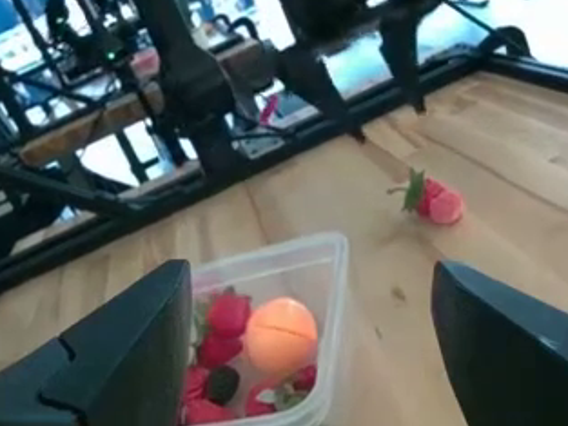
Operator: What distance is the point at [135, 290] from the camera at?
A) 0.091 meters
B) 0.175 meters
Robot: A)
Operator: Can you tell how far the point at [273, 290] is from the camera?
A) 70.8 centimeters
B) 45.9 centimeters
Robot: B)
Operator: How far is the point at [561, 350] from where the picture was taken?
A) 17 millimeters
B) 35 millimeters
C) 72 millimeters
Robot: C)
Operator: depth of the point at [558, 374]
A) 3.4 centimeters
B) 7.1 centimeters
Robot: B)
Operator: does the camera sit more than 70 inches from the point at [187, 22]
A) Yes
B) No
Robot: B)
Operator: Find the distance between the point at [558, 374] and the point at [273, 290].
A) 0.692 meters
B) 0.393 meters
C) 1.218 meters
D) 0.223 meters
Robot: B)
